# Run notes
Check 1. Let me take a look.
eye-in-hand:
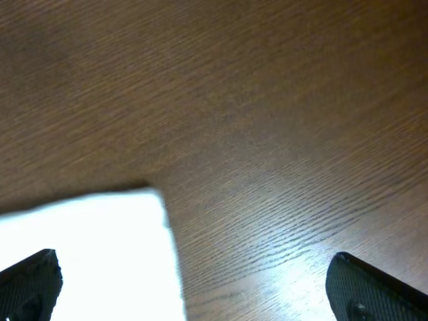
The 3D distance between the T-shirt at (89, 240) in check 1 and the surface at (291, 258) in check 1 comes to 18cm.
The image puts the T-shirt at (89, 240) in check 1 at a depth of 22cm.
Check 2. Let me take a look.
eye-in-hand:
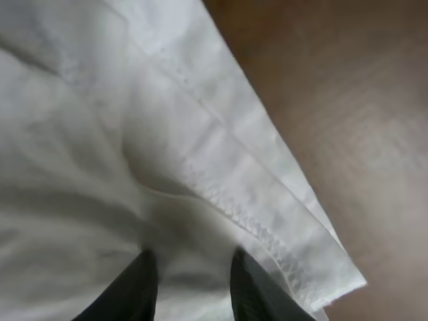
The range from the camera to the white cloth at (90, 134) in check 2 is 8cm.
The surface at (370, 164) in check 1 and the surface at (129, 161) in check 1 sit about 22cm from each other.
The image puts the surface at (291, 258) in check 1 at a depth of 27cm.
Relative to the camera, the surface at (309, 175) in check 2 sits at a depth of 9cm.
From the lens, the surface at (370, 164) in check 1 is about 28cm away.
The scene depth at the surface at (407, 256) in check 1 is 30cm.
